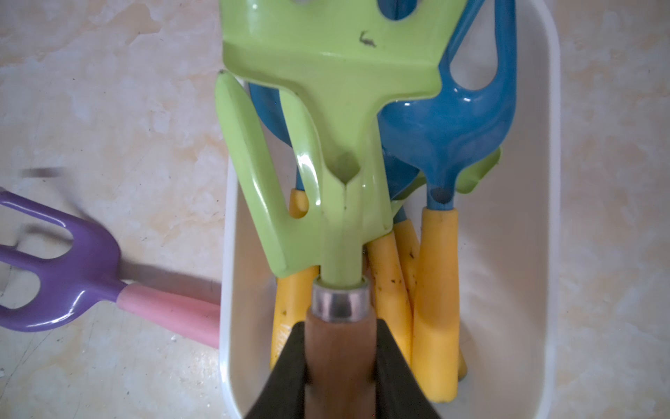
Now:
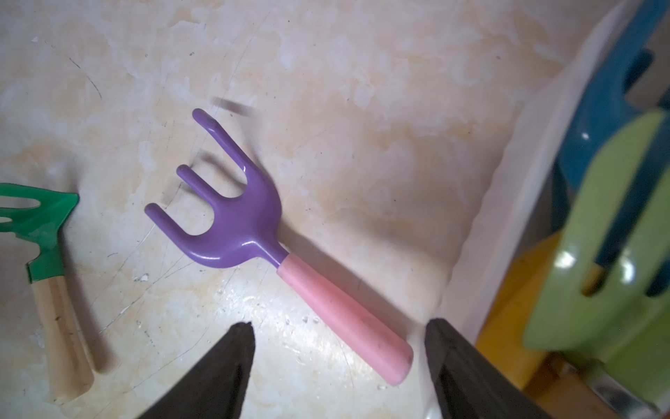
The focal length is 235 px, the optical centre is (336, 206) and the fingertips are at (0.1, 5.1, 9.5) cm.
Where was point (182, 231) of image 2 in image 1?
[6, 309]
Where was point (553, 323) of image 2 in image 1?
[279, 251]
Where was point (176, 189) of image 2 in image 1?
[8, 272]
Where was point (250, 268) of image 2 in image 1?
[107, 315]
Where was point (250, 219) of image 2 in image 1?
[80, 270]
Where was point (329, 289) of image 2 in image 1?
[171, 301]
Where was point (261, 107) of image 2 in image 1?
[72, 163]
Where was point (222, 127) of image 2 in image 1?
[26, 198]
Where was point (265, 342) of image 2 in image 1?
[143, 378]
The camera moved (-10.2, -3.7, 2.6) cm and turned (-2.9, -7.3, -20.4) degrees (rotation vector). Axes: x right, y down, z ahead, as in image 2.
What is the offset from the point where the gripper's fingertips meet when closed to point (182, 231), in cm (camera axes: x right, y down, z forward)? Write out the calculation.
Match in image 1: (6, 309)
Lens distortion: small
Without the rotation = (6, 309) rotated by (2.9, 7.3, 20.4) degrees = (74, 184)
Parallax in x = 74 - 182 = -108 px
Pixels from centre = 74 - 336 = -262 px
Depth = (focal length * move right - pixels from centre * move ahead) / parallax = (235 * (-10.2) - (-262) * 2.6) / (-108) = (-2397 - (-681.2)) / (-108) = -1715.8 / (-108) = 15.9 cm
Right of the camera = (x - centre x) * depth / focal length = (182 - 336) * 15.9 / 235 = -10.4 cm
Down from the camera = (y - centre y) * depth / focal length = (231 - 206) * 15.9 / 235 = 1.7 cm
Offset = (right, down, depth) - fingertips = (-10.4, 1.7, 15.9) - (0.1, 5.1, 9.5) = (-10.5, -3.4, 6.4) cm
Would the fingertips close on that exact spot? no
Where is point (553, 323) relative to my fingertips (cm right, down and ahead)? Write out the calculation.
Match in image 1: (279, 251)
Lens distortion: small
Without the rotation = (279, 251) rotated by (2.9, 7.3, 20.4) degrees = (300, 221)
Parallax in x = 300 - 553 = -253 px
Pixels from centre = 300 - 336 = -36 px
Depth = (focal length * move right - pixels from centre * move ahead) / parallax = (235 * (-10.2) - (-36) * 2.6) / (-253) = (-2397 - (-93.6)) / (-253) = -2303.4 / (-253) = 9.1 cm
Right of the camera ≈ 8.5 cm
Down from the camera ≈ 4.3 cm
Offset = (right, down, depth) - fingertips = (8.5, 4.3, 9.1) - (0.1, 5.1, 9.5) = (8.4, -0.8, -0.4) cm
Would the fingertips close on that exact spot? no
